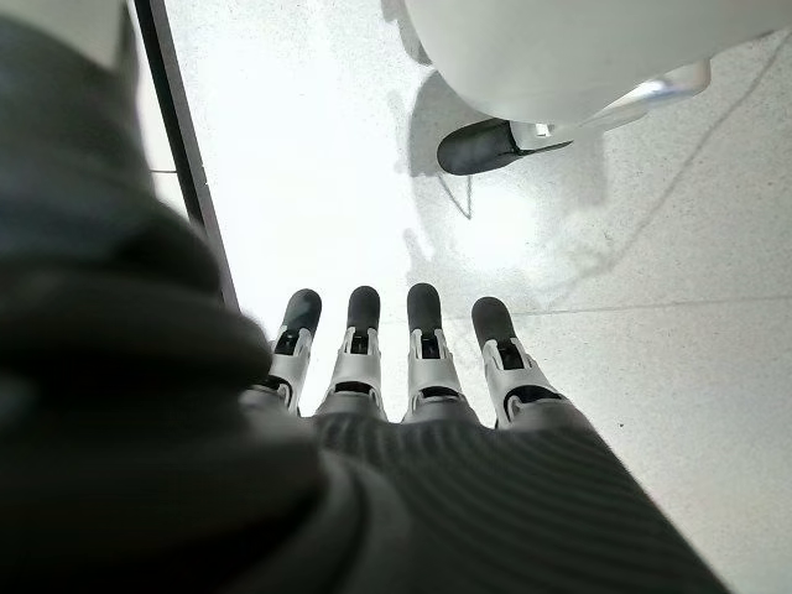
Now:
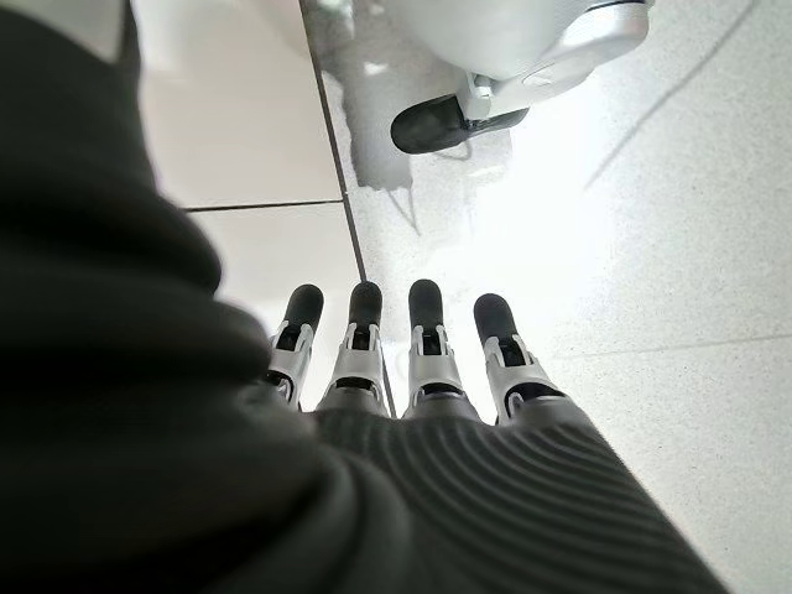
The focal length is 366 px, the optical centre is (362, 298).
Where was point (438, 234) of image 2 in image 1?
[287, 204]
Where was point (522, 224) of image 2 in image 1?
[354, 200]
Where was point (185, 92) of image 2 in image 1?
out of view
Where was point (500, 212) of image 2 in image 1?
[336, 188]
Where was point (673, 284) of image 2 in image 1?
[473, 257]
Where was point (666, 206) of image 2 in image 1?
[465, 189]
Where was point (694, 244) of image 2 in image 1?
[488, 223]
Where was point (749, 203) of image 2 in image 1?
[531, 189]
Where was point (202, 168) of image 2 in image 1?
out of view
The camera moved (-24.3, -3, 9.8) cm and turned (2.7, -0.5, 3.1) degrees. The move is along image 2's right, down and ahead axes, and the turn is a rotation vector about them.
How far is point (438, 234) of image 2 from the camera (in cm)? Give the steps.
Same point in image 1: (287, 204)
Lens distortion: small
With the camera's turn undone = (287, 204) rotated by (-2.7, 0.5, -3.1) degrees = (287, 226)
Disparity in x = 287 - 438 = -151 px
Pixels from centre = 287 - 362 = -75 px
Depth = (focal length * move right - pixels from centre * move ahead) / disparity = (366 * (-24.3) - (-75) * 9.8) / (-151) = (-8893.8 - (-735)) / (-151) = -8158.8 / (-151) = 54.0 cm
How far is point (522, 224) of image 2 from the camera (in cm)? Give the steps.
Same point in image 1: (354, 200)
Lens distortion: small
With the camera's turn undone = (354, 200) rotated by (-2.7, 0.5, -3.1) degrees = (353, 219)
Disparity in x = 353 - 522 = -169 px
Pixels from centre = 353 - 362 = -9 px
Depth = (focal length * move right - pixels from centre * move ahead) / disparity = (366 * (-24.3) - (-9) * 9.8) / (-169) = (-8893.8 - (-88.2)) / (-169) = -8805.6 / (-169) = 52.1 cm
